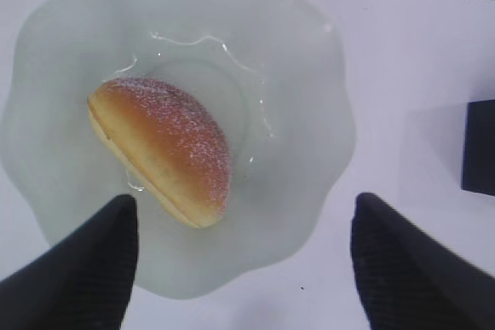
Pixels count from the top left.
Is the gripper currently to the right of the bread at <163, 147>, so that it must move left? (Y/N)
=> Y.
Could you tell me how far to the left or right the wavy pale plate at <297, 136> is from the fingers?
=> Just about 4.0 centimetres to the right.
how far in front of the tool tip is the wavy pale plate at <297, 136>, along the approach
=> Roughly 17.6 centimetres.
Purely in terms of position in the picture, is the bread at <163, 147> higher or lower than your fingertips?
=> The bread at <163, 147> is higher in the picture.
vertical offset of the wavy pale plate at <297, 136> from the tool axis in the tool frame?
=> It's 5.1 centimetres down.
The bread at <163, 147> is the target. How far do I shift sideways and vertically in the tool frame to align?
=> The gripper should go 4.6 centimetres to the left and 3.4 centimetres down.
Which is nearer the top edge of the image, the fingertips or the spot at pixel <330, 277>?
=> The fingertips are closer to the top edge than the spot at pixel <330, 277>.
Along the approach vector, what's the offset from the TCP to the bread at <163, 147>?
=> About 12.0 centimetres, forward only.
